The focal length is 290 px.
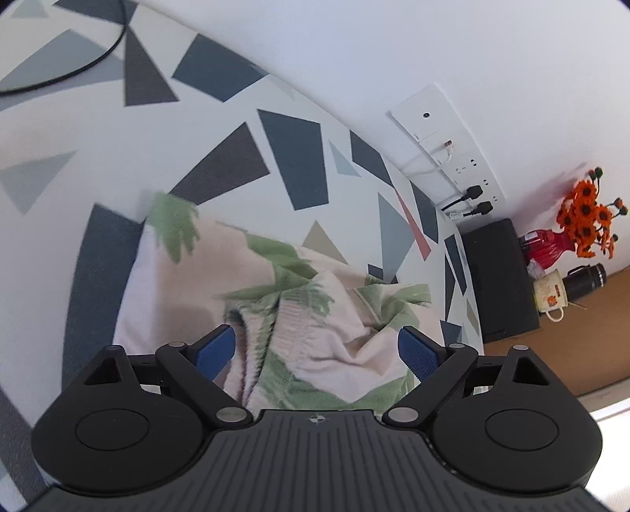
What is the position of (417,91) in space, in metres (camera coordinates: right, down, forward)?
(0.155, -0.257, 0.381)

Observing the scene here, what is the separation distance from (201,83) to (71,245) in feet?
0.681

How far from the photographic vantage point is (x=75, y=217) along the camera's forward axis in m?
0.134

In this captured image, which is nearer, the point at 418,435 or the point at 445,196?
the point at 418,435

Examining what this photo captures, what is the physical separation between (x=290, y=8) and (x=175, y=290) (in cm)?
34.8

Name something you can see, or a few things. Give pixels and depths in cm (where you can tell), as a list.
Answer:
- black cable (59, 79)
- black box (500, 276): 61.4 cm

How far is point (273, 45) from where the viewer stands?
0.308 meters

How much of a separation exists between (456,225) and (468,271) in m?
0.135

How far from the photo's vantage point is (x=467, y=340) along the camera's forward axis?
19.94 inches

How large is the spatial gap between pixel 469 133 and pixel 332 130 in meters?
0.263

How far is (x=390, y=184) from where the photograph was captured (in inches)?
18.41

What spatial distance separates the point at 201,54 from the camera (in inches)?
9.97

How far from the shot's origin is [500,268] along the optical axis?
61.8cm

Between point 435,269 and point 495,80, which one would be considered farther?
point 435,269

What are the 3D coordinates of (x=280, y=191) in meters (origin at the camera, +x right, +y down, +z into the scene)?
(-0.034, -0.064, 0.273)

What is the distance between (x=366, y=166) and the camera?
1.409 ft

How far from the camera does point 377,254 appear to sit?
14.14 inches

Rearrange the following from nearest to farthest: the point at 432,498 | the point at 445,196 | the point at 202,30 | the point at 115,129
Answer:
the point at 432,498, the point at 115,129, the point at 202,30, the point at 445,196
